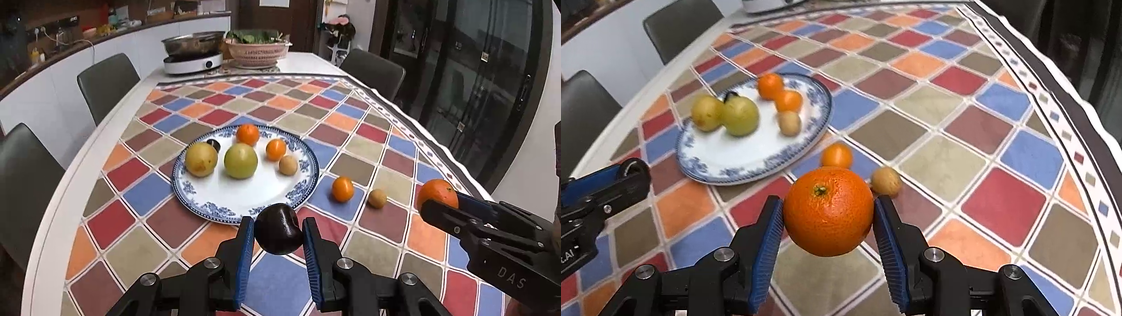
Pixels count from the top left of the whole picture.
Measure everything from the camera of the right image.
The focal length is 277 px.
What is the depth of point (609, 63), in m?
0.85
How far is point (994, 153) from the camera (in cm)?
24.6
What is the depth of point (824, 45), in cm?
52.0
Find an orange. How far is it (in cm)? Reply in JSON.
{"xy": [828, 211], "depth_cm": 10.4}
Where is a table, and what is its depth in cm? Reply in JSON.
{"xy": [936, 160], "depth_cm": 25.6}
